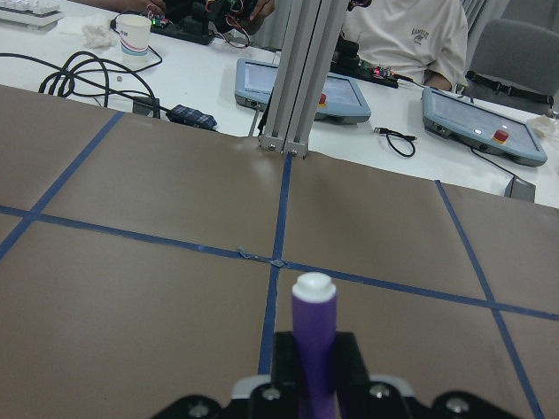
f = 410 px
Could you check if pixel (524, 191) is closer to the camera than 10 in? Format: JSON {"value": false}
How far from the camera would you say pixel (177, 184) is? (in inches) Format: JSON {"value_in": 19.4}
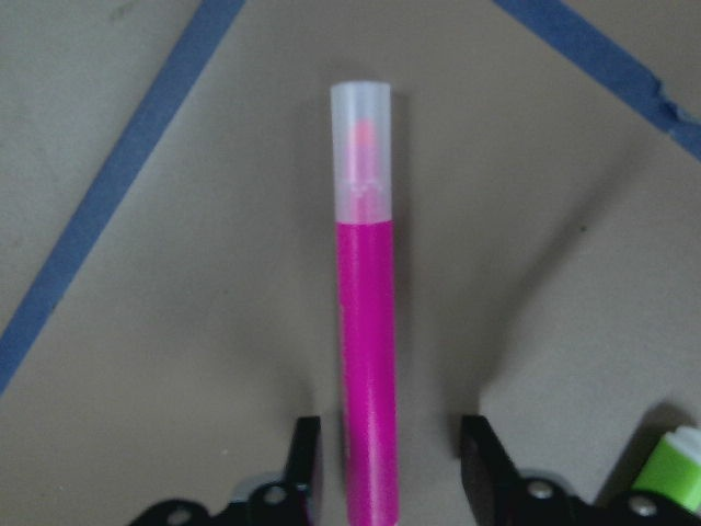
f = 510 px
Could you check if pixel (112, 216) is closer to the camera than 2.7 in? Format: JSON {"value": false}
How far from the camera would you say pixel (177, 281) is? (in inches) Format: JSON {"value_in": 6.1}
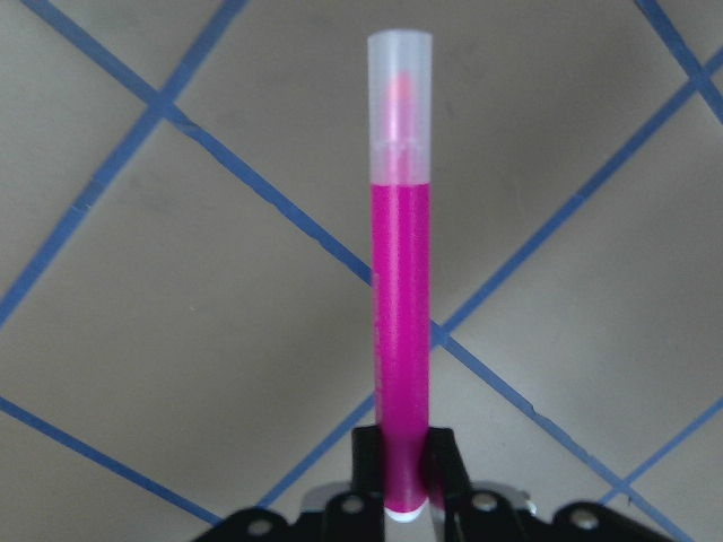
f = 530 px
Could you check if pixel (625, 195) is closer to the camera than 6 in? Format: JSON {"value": false}
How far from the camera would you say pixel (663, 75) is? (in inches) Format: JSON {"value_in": 13.0}
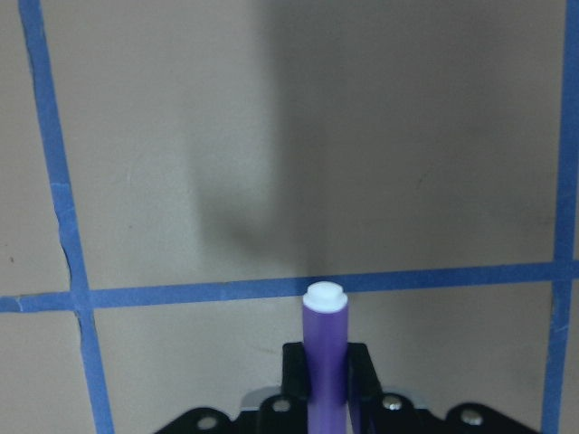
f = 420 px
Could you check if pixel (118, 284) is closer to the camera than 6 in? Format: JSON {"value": false}
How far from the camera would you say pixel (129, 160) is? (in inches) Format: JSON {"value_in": 7.9}
